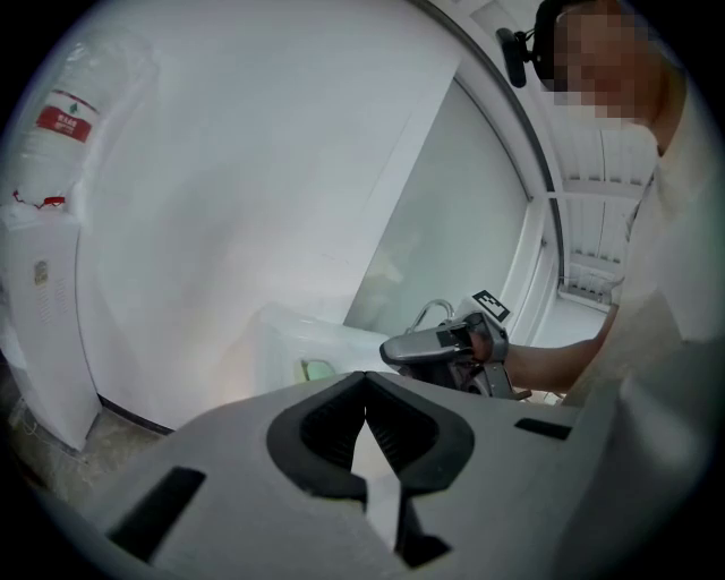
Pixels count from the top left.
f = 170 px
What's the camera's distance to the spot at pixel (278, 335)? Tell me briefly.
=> The spot at pixel (278, 335) sits about 41.8 cm away.
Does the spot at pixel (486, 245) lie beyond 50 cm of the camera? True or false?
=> True
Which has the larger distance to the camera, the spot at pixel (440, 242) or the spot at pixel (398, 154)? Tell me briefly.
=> The spot at pixel (440, 242), I'd say.
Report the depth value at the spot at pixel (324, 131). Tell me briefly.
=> That's 37.4 cm.
